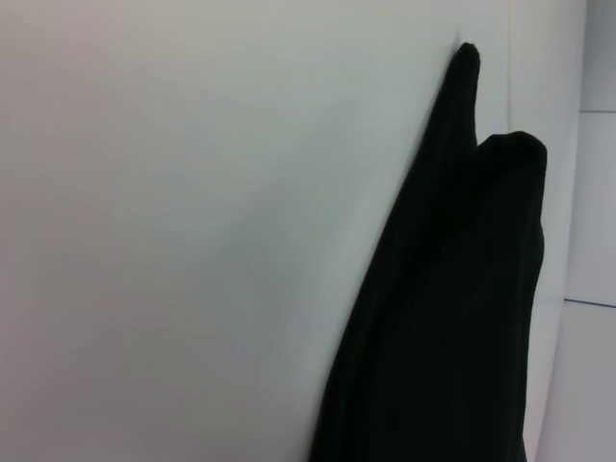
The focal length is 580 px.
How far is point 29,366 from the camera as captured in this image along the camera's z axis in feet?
0.257

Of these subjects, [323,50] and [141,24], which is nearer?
[141,24]

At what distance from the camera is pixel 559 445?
0.958 metres

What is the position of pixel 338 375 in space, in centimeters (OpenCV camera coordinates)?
(1.1, 4.1, 16.8)

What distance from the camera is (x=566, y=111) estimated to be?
727 millimetres

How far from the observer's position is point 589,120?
0.963 meters

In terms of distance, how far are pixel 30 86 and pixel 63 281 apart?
26 millimetres

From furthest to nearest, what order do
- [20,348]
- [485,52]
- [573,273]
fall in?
[573,273] → [485,52] → [20,348]

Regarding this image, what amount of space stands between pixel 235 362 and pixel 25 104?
68 millimetres

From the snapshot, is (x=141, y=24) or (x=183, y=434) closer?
(x=141, y=24)

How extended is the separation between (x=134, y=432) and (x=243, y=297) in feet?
0.113

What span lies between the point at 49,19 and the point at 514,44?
0.345 metres

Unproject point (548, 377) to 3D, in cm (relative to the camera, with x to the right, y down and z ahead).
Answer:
(41.4, 24.1, 99.5)

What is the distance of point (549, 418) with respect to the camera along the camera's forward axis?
0.996 metres

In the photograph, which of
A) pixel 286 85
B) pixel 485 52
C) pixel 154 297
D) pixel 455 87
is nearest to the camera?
pixel 154 297

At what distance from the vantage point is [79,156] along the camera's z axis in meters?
0.081

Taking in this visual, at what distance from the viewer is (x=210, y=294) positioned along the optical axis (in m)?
0.111

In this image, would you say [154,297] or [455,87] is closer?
[154,297]

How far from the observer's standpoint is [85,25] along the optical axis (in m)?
0.079

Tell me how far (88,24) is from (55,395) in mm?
51

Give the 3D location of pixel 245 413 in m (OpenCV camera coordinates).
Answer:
(-0.012, 0.039, 0.128)

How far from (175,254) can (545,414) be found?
104.4 cm

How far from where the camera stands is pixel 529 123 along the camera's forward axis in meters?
0.459
